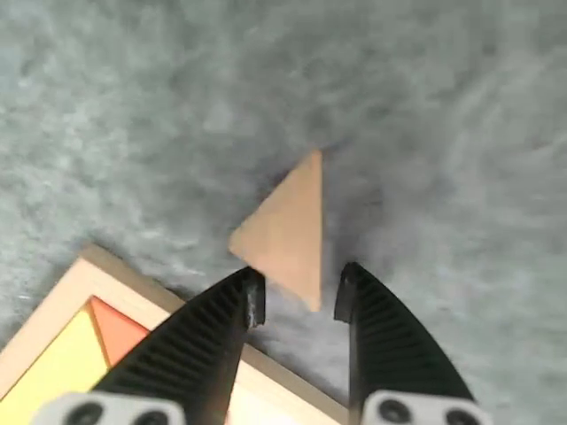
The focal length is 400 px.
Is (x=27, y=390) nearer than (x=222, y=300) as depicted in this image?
No

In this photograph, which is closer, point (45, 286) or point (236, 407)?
point (45, 286)

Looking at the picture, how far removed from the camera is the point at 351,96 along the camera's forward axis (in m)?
0.101

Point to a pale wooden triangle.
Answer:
[288,226]

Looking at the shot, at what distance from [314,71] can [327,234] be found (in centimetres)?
4.7

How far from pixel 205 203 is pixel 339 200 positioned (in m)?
0.039

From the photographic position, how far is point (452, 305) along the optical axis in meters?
0.131

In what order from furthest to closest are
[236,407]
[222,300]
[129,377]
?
[236,407]
[222,300]
[129,377]

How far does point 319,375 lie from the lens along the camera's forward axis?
148mm

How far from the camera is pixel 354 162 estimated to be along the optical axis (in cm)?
11.0

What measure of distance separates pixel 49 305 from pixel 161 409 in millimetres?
71

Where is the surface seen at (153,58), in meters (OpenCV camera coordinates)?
(-0.034, -0.038, 0.098)

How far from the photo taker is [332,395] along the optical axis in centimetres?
15.3

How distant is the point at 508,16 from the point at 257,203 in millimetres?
77

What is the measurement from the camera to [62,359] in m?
0.131

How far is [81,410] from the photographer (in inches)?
2.78

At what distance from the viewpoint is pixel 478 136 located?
0.347 ft

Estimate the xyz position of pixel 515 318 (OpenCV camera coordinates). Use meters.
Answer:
(0.074, 0.035, 0.133)
